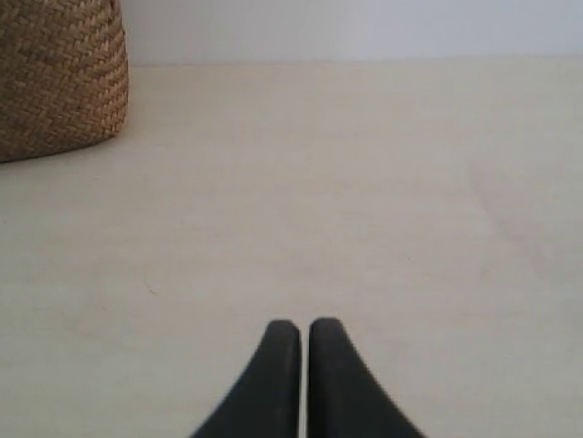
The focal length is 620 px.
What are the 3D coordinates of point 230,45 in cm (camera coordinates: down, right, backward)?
(-18.8, -6.6, -67.2)

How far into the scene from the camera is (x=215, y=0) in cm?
64.1

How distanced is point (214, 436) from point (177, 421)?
0.842ft

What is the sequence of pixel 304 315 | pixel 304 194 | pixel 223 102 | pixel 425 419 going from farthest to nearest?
1. pixel 223 102
2. pixel 304 194
3. pixel 304 315
4. pixel 425 419

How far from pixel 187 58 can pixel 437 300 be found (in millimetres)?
433

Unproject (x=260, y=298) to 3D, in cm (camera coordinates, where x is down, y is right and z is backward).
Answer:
(4.9, -1.9, -38.5)

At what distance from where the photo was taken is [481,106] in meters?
0.574

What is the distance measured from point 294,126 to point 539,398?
326 mm

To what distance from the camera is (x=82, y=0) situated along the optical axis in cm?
47.5

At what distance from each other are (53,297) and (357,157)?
254mm

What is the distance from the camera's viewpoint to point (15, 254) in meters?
0.431

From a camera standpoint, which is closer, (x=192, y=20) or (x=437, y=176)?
(x=437, y=176)

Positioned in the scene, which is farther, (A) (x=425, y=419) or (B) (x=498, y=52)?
(B) (x=498, y=52)

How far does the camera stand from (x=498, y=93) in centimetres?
59.5

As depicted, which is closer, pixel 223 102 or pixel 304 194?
pixel 304 194

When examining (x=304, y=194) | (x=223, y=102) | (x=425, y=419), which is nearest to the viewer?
(x=425, y=419)

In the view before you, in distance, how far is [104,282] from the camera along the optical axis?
0.404m

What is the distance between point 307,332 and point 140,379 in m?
0.255

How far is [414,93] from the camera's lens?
603 mm

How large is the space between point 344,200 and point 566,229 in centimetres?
15.5

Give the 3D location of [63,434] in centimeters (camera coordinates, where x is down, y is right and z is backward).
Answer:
(10.6, -11.2, -31.6)

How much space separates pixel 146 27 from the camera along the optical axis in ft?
2.174

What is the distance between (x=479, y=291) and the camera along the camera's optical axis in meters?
0.379
